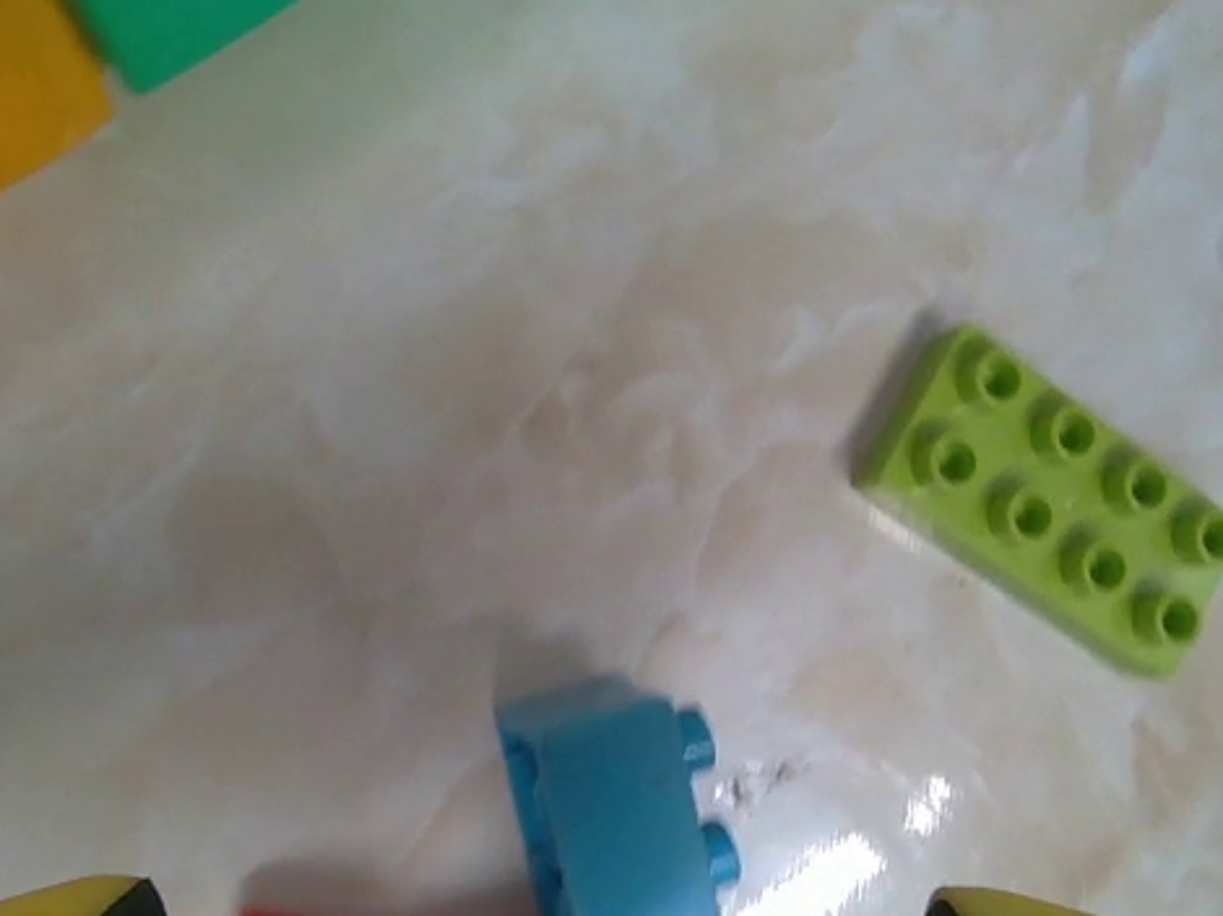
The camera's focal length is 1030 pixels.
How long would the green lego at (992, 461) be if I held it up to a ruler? Approx. 65mm.
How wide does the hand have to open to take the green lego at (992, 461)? Approx. 30mm.
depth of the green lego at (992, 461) Approx. 167mm.
